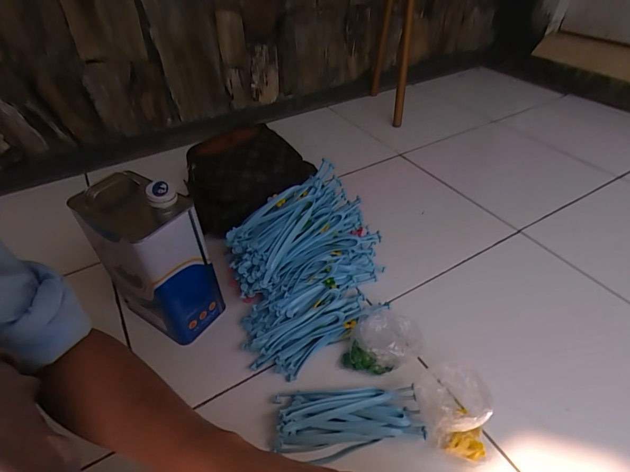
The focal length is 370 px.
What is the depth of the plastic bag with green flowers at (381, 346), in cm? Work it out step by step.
Opposite edges: (342, 354), (421, 354)
Physical size ~ 12.6 cm
Apparent size = 421 - 342 = 79 px
Distance = focal length * physical size / apparent size = 370 * 12.6 / 79 = 59.0 cm
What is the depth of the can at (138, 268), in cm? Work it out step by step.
Opposite edges: (112, 173), (204, 330)
Physical size ~ 29.1 cm
Apparent size = sqrt((204 - 112)**2 + (330 - 173)**2) = 182 px
Distance = focal length * physical size / apparent size = 370 * 29.1 / 182 = 59.2 cm
